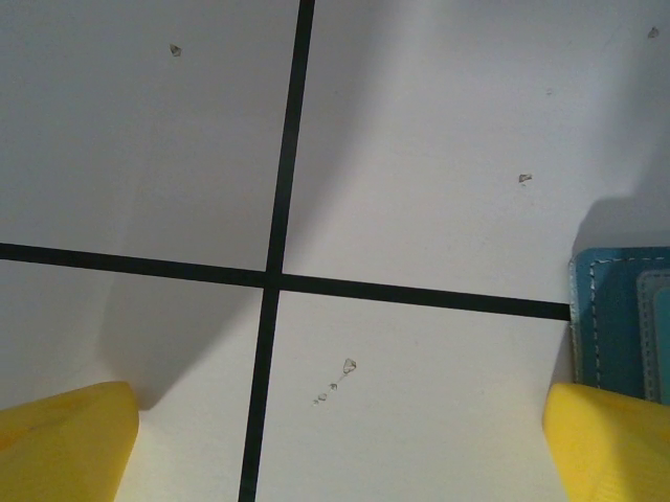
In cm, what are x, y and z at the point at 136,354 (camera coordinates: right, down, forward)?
(-4.7, 2.4, 9.9)

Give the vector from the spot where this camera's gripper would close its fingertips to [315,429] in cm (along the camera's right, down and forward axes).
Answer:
(-0.5, 0.7, 0.2)

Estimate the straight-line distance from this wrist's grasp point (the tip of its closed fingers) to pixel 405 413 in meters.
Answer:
0.02

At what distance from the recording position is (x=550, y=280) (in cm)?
9.8

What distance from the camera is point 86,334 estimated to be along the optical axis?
0.326 feet

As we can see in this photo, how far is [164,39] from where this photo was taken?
106mm

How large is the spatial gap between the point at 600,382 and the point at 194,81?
12.1 centimetres

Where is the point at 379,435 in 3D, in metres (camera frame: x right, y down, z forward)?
(0.011, 0.042, 0.096)

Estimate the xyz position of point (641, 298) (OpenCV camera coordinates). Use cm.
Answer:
(7.0, 1.0, 9.3)

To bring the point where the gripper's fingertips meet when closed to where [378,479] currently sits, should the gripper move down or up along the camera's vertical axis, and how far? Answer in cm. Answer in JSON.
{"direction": "down", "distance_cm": 1.8}

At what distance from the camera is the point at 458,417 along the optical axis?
0.314ft

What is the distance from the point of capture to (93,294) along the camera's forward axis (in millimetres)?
100

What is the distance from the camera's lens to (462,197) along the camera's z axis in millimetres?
101

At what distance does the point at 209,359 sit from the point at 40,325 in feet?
0.14

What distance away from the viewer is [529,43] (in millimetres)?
104

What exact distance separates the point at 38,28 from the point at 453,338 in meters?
0.13

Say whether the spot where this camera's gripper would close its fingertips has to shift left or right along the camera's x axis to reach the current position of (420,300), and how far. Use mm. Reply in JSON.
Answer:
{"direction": "right", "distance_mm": 19}

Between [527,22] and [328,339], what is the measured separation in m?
0.09

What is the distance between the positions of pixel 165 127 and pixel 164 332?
0.05 meters

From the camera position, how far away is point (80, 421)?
0.07 meters

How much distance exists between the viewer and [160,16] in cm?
10.7

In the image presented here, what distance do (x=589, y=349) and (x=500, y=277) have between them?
0.03 m
